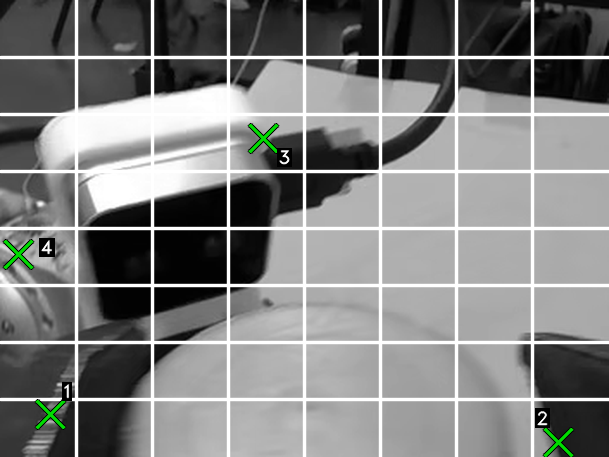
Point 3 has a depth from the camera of 14.6 cm.
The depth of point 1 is 6.8 cm.
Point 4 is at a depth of 23.2 cm.
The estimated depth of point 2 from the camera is 9.0 cm.
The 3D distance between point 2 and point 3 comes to 8.5 cm.
